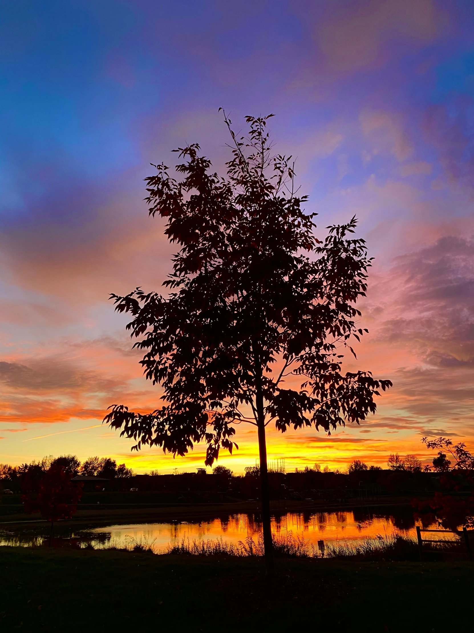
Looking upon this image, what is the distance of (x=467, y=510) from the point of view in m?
16.5

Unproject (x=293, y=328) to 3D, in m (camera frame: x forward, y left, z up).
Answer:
(10.23, -1.33, -0.29)

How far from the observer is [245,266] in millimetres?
10805

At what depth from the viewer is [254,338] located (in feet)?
33.0

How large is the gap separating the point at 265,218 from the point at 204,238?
1667 millimetres

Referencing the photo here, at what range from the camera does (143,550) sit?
23.9m

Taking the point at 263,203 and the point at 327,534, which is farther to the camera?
the point at 327,534

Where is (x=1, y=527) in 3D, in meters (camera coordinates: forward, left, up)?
(44.44, 24.02, -21.52)

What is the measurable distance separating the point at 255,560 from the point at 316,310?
8.86m

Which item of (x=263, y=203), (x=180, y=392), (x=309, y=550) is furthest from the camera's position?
(x=309, y=550)

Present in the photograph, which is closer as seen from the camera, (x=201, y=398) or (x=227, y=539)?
(x=201, y=398)

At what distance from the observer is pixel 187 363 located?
32.0 ft

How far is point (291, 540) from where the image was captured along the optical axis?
32562 millimetres

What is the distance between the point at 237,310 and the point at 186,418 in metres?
2.73

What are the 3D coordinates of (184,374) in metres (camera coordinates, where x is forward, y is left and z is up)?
(9.87, 1.20, -1.31)

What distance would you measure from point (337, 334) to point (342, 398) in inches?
66.6

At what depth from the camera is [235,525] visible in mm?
48062

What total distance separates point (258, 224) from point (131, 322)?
160 inches

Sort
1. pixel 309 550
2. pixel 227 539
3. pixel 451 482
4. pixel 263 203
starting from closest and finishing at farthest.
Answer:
pixel 263 203 → pixel 451 482 → pixel 309 550 → pixel 227 539

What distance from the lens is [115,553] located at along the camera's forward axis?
17.3 m

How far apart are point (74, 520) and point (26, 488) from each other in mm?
22011

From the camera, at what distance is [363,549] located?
78.4 ft
